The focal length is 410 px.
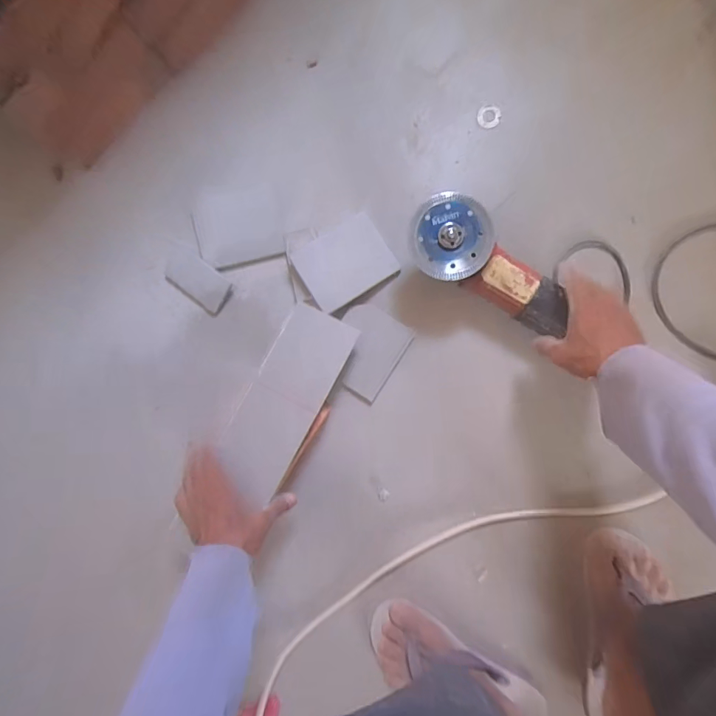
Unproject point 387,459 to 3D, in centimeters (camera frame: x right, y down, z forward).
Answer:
(4.2, 14.2, 58.0)

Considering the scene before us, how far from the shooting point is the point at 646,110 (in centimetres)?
54.4

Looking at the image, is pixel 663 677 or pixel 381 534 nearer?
pixel 663 677

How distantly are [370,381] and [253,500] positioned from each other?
0.698ft

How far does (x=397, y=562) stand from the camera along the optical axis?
574 millimetres

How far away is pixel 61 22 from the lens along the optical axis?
1.542ft

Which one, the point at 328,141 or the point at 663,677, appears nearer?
the point at 663,677

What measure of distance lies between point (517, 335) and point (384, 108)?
1.181 ft

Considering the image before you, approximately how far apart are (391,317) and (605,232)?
0.300m

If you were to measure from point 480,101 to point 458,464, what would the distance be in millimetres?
494

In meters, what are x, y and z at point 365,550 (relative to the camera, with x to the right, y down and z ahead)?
(0.010, 0.268, 0.576)

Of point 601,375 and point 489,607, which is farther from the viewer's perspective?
point 489,607

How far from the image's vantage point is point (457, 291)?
0.550m

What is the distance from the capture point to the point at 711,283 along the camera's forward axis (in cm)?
52.9

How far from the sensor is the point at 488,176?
55.7 cm

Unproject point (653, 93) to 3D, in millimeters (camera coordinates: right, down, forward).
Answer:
(387, -346, 541)

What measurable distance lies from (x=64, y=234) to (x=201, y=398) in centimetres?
51.1

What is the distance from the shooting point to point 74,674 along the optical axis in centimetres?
72.7

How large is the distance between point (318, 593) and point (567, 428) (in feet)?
1.364

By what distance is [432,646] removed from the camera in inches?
21.62

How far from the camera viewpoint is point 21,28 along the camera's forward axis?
1.459 feet
